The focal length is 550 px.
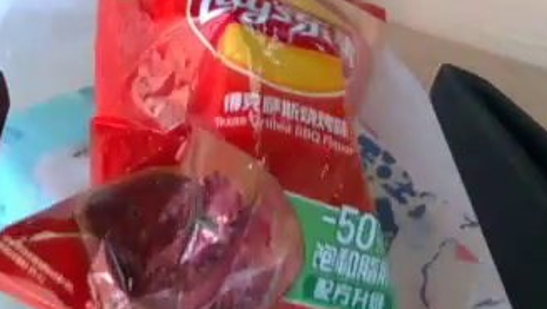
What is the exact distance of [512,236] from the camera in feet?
0.335

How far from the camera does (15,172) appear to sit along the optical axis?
25.1 cm

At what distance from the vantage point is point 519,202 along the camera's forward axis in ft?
0.325

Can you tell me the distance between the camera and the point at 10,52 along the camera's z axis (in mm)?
299
